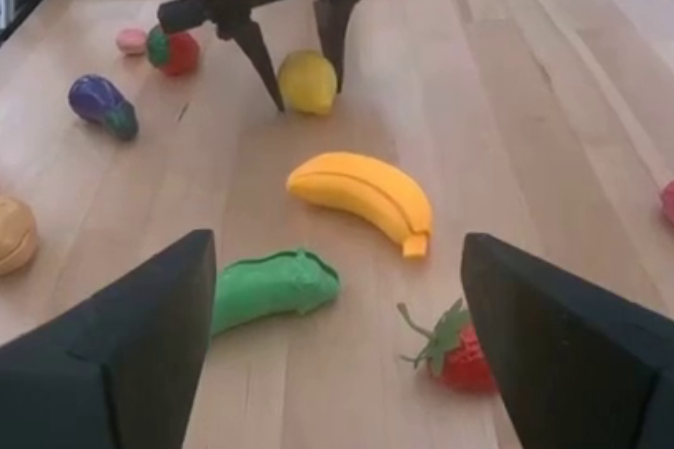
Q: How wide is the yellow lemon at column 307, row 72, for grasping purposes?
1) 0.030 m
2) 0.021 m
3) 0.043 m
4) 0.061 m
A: 3
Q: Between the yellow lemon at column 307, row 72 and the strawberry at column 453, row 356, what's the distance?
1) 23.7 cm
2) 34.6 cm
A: 1
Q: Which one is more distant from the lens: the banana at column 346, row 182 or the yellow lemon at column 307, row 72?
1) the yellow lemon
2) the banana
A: 1
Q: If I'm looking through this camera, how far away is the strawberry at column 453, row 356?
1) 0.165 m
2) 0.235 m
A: 2
